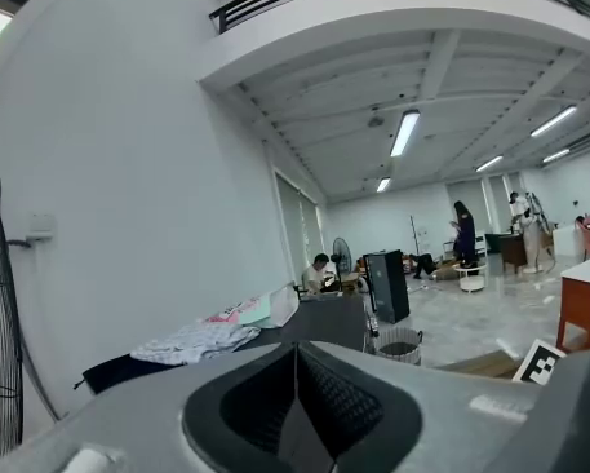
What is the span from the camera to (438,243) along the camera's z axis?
4162 mm

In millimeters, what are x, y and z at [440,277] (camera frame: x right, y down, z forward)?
(3274, 893, 3698)

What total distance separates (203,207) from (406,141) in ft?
8.989

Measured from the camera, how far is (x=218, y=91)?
1312 mm

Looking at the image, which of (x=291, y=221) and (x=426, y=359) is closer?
(x=426, y=359)

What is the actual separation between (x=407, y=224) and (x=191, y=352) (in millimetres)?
5046

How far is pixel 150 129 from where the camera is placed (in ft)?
2.504

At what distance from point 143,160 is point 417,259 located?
5207 millimetres

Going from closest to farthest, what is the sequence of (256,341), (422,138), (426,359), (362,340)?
1. (362,340)
2. (256,341)
3. (426,359)
4. (422,138)

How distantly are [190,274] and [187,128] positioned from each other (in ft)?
2.849

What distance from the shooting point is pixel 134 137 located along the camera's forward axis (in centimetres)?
67.8

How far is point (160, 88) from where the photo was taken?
823mm

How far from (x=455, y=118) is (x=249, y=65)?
3182mm

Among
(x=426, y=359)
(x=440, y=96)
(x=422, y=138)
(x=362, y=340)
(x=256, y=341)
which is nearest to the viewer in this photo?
(x=362, y=340)

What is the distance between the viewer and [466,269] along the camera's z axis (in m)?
2.789

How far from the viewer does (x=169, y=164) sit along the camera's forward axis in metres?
0.868

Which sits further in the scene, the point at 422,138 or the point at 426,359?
the point at 422,138

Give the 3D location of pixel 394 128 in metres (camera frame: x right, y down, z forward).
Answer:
(1.534, -1.692, 2.624)

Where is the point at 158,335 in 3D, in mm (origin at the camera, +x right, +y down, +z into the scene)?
(-547, 389, 631)

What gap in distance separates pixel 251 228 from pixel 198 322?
1.107 m

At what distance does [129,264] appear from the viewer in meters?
0.599

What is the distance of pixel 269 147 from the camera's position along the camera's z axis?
2.299m

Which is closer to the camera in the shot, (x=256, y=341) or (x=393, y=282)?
(x=256, y=341)
